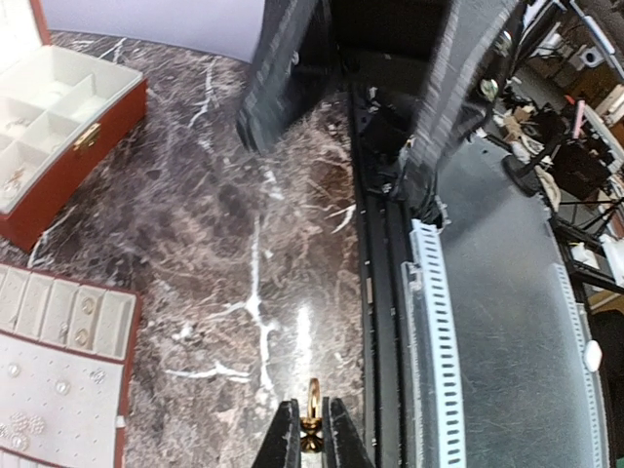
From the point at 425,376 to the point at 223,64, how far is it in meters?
0.530

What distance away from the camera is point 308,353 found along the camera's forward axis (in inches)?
11.57

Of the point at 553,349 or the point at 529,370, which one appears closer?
the point at 529,370

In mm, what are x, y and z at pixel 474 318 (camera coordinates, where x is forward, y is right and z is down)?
(383, 219, 107)

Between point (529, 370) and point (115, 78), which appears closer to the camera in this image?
point (115, 78)

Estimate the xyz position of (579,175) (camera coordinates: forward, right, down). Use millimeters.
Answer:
(2619, 2871, -624)

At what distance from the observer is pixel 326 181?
1.372 feet

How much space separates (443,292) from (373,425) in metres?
0.187

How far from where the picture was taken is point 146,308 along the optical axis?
0.264 m

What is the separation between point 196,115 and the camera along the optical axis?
0.406 m

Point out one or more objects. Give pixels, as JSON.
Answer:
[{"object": "gold ring", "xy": [312, 414]}]

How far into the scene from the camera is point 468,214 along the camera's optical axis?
497 millimetres

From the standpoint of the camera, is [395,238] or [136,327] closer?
[136,327]

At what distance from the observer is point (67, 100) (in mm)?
311

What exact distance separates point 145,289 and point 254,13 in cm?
50.1

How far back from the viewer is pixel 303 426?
0.084 meters

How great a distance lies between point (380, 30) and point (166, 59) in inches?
18.04

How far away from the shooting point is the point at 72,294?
22.7cm
